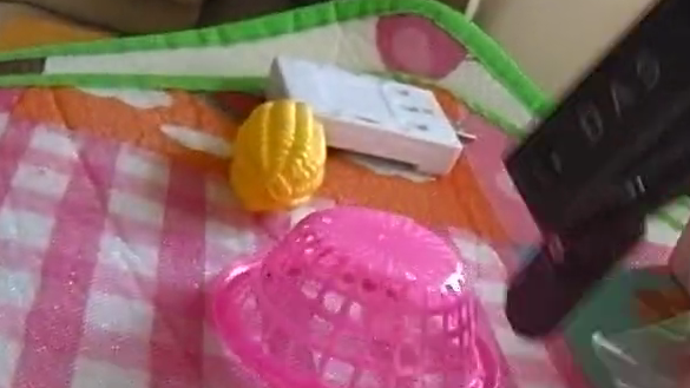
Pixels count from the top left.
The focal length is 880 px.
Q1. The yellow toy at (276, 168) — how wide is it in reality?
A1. 1.2 in

